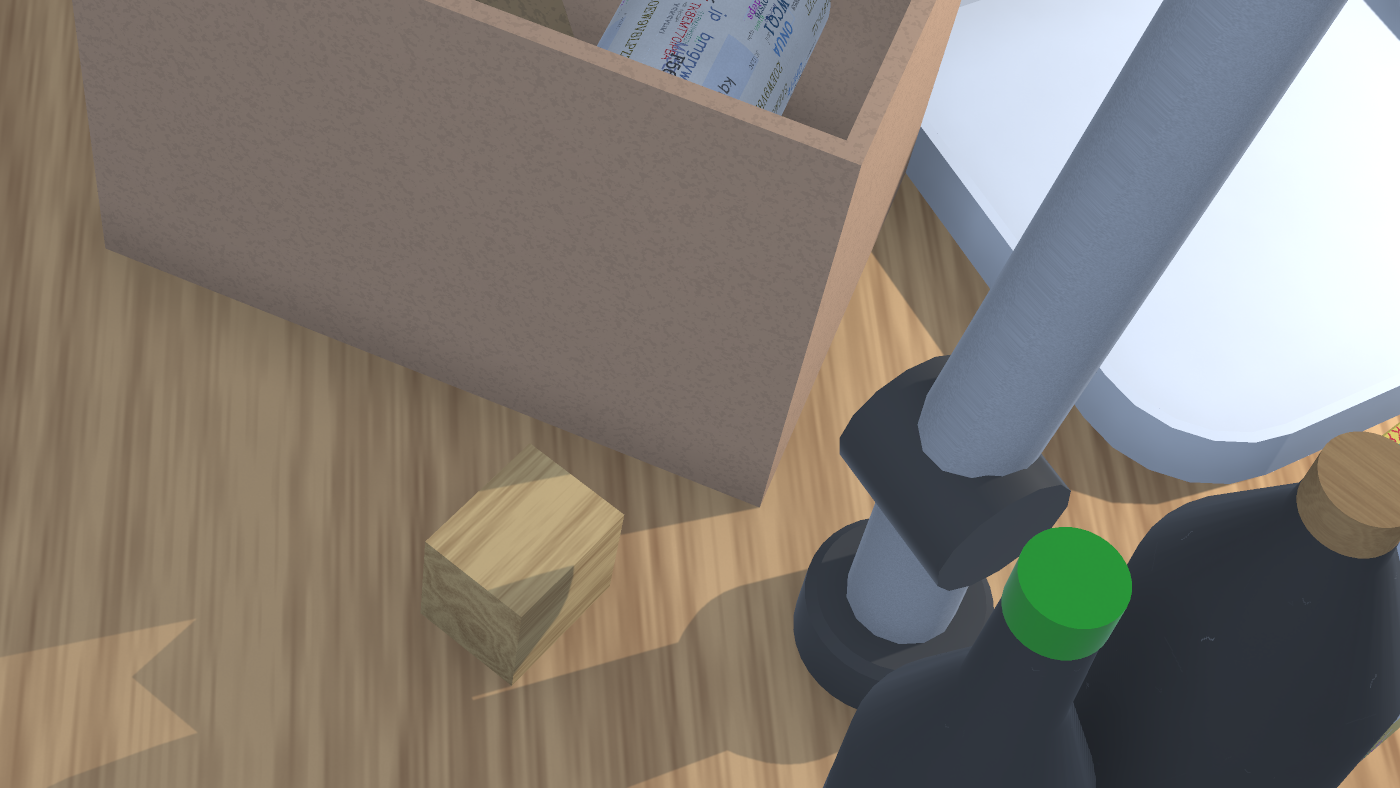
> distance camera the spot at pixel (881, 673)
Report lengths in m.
approx. 0.861 m
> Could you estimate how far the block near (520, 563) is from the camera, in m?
approx. 0.841 m
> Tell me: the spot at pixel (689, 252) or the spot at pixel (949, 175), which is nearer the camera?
the spot at pixel (689, 252)
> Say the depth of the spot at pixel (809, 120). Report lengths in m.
approx. 1.032 m
